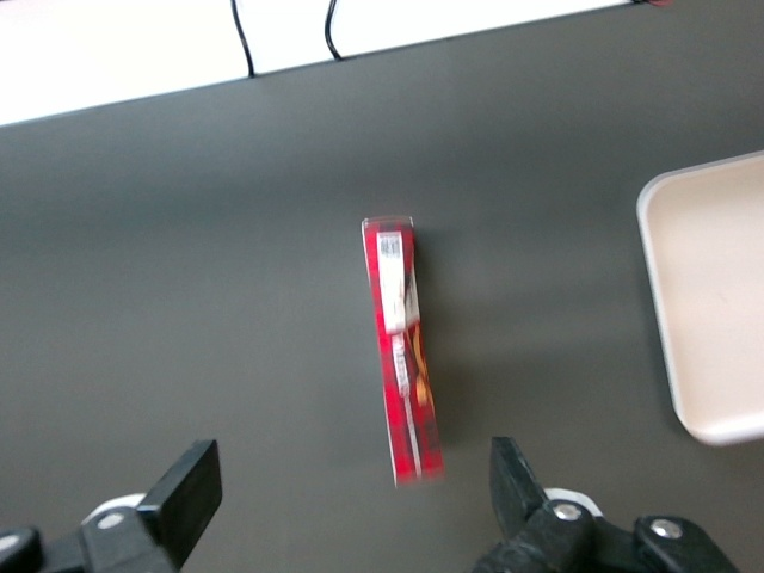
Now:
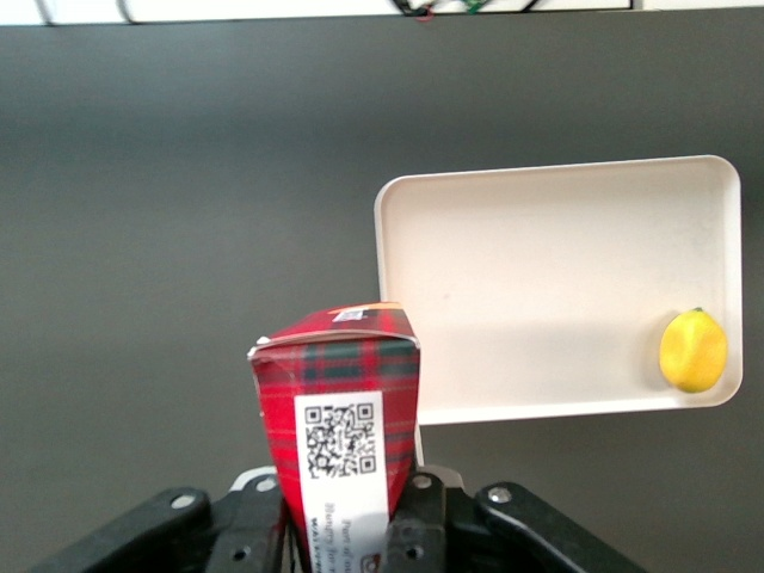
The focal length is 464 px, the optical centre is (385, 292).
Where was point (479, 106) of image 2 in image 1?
[731, 88]
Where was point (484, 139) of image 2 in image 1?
[741, 123]
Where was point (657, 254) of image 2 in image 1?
out of view
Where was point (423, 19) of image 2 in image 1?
[658, 3]
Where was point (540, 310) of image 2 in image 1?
out of view
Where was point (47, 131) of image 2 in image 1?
[262, 189]
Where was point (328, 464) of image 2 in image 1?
moved
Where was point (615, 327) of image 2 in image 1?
out of view
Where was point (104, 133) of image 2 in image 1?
[323, 180]
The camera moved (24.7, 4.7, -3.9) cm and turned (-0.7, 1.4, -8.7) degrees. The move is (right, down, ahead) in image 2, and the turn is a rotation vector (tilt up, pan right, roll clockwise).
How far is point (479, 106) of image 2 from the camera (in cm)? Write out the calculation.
Same point in image 1: (731, 88)
Lens distortion: small
With the camera's turn undone = (731, 88) rotated by (0.7, -1.4, 8.7) degrees = (742, 138)
Parallax in x = 742 - 479 = 263 px
Pixels from centre = 742 - 385 = 357 px
Depth = (focal length × move right - pixels from centre × move ahead) / parallax = (464 × 24.7 - 357 × (-3.9)) / 263 = (11460.8 - (-1392.3)) / 263 = 12853.1 / 263 = 48.9 cm
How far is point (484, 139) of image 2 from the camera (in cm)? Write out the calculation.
Same point in image 1: (741, 123)
Lens distortion: small
With the camera's turn undone = (741, 123) rotated by (0.7, -1.4, 8.7) degrees = (746, 174)
Parallax in x = 746 - 484 = 262 px
Pixels from centre = 746 - 385 = 361 px
Depth = (focal length × move right - pixels from centre × move ahead) / parallax = (464 × 24.7 - 361 × (-3.9)) / 262 = (11460.8 - (-1407.9)) / 262 = 12868.7 / 262 = 49.1 cm
